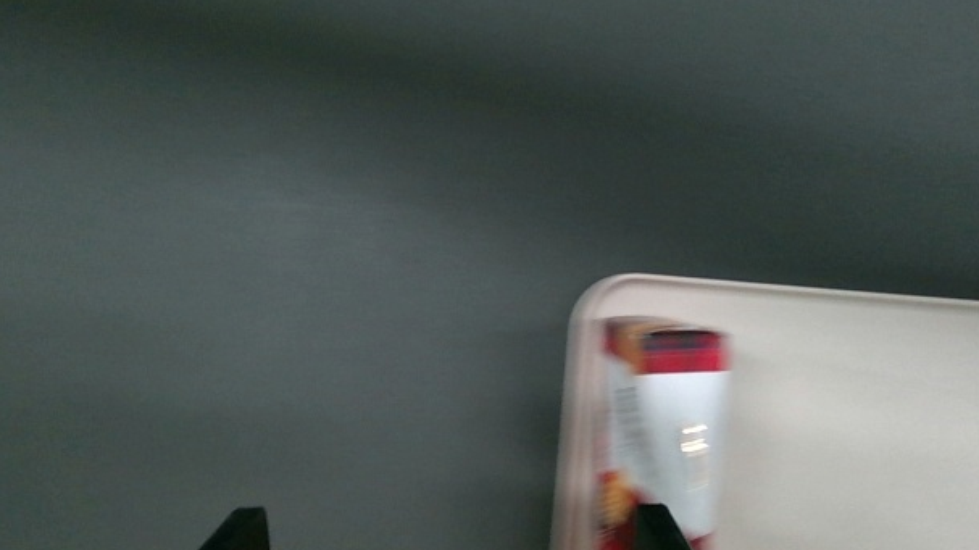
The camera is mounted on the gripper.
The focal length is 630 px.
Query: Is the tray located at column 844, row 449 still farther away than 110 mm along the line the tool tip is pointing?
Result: yep
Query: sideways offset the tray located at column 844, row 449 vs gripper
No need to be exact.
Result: right by 225 mm
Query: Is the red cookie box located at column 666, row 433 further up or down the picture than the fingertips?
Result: up
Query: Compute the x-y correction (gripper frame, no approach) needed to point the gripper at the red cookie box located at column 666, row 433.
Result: right by 94 mm and down by 26 mm
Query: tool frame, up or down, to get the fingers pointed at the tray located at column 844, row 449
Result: down
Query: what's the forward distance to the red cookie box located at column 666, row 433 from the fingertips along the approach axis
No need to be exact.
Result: approx. 126 mm
